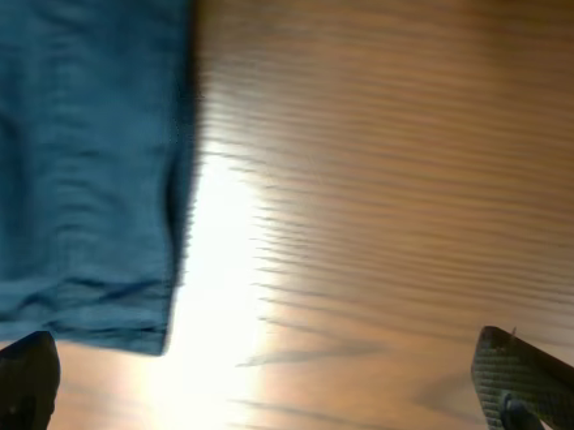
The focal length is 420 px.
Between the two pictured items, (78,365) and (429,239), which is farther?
(78,365)

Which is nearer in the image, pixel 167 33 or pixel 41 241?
pixel 167 33

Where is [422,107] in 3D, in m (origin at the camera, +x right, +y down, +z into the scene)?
(0.051, -0.041, 0.163)

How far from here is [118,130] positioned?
0.539 ft

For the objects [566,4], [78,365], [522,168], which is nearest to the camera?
[566,4]

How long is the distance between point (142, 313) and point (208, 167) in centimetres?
8.8

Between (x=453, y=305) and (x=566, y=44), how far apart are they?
121 mm

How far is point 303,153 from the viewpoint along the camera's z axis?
0.562 feet

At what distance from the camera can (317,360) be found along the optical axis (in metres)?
0.229

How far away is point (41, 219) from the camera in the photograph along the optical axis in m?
0.183

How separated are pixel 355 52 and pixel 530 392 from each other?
119 mm

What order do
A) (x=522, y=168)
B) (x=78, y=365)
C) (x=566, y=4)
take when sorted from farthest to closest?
(x=78, y=365) > (x=522, y=168) > (x=566, y=4)

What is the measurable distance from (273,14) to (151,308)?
14.6 cm

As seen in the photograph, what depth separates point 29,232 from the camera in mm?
186

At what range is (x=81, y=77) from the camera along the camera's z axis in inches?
6.05

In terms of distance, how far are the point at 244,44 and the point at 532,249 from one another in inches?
6.04

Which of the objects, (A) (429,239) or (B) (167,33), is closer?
(B) (167,33)

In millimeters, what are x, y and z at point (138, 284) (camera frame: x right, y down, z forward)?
(-71, 34, 200)

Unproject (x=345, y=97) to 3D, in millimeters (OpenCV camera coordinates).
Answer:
(22, -45, 161)

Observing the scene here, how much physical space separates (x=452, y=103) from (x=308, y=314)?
0.117 m

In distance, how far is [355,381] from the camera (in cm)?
23.7

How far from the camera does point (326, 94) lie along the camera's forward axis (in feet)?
0.526

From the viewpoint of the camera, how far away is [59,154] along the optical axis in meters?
0.169
